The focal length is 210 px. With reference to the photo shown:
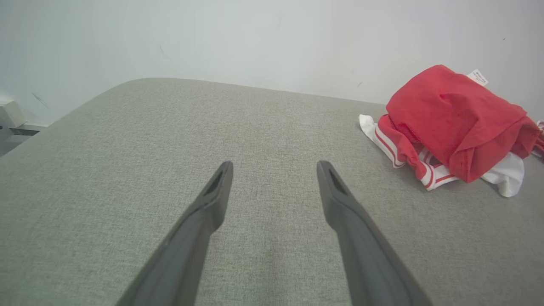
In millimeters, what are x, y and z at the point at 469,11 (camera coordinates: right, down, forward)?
(531, -408, 516)

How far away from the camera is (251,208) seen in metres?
0.205

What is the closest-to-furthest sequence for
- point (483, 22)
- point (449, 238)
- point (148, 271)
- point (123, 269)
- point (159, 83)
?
point (148, 271) < point (123, 269) < point (449, 238) < point (159, 83) < point (483, 22)

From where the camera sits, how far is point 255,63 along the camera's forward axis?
60.3cm

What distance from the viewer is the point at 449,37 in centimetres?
55.5

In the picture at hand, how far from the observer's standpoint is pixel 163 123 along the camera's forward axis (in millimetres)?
295

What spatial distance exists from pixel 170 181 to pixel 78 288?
111 millimetres

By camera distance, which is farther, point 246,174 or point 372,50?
point 372,50

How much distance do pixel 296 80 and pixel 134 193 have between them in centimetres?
55.7

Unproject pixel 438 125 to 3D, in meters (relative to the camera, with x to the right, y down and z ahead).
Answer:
(0.203, -0.045, 0.247)

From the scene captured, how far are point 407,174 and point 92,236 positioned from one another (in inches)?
13.68

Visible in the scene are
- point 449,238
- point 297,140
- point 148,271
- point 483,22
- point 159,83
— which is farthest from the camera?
point 483,22

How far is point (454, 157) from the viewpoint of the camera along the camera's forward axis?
0.750 ft

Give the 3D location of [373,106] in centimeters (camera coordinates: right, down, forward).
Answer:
(22.4, -12.3, 45.3)

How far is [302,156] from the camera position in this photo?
0.267 m

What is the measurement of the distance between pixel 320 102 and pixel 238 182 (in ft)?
0.953

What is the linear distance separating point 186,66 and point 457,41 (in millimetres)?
793

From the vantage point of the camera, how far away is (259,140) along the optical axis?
28.4 cm

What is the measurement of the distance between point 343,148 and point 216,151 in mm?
174

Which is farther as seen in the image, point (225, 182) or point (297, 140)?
point (297, 140)

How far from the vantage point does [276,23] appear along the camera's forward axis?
0.545 metres

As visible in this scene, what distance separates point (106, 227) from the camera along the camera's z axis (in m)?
0.177

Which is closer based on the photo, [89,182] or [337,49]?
[89,182]
